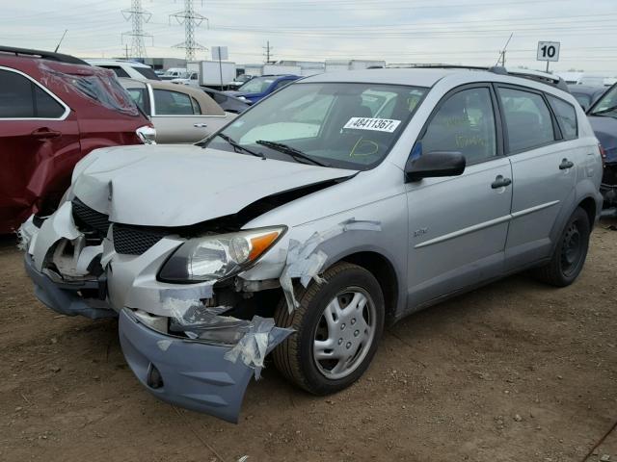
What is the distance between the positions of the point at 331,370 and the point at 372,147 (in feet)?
4.26

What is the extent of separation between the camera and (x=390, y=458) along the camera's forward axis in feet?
9.18

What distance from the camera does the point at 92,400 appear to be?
3150 millimetres

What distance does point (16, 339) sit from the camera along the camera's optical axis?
3812 millimetres

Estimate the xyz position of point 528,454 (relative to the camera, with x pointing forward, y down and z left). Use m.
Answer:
(2.87, 1.06, -1.04)

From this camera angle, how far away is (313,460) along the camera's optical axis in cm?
275

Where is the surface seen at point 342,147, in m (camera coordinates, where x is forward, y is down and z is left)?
(3.67, -0.50, -0.21)

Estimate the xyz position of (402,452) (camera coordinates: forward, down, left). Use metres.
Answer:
(2.84, 1.04, -0.44)

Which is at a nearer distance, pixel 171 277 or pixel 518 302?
pixel 171 277

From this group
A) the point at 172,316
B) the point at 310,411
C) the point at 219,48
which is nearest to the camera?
the point at 172,316

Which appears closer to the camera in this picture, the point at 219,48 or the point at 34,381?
the point at 34,381

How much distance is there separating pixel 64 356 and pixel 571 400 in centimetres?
292

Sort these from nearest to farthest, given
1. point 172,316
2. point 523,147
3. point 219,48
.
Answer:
point 172,316 < point 523,147 < point 219,48

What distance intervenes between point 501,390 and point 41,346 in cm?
275

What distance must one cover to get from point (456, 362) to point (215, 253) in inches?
72.1

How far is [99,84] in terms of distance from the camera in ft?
19.6

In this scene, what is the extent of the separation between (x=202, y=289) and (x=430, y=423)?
138 cm

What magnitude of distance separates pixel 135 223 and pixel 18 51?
154 inches

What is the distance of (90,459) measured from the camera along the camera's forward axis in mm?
2703

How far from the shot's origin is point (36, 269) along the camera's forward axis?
3.32m

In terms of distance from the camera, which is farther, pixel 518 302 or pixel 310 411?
pixel 518 302

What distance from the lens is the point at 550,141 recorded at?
4.68 meters

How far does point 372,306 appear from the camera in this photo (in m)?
3.32
